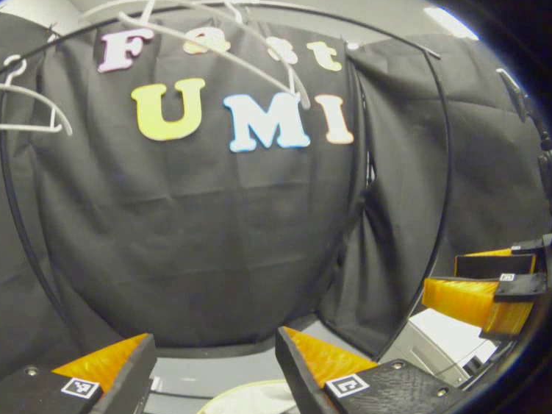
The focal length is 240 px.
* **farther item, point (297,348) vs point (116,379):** Point (297,348).
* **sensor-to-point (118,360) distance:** 7 cm.
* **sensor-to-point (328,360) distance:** 9 cm.
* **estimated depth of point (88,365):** 6 cm.
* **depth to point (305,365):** 9 cm.
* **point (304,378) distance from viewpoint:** 8 cm.
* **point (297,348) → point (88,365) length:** 11 cm.
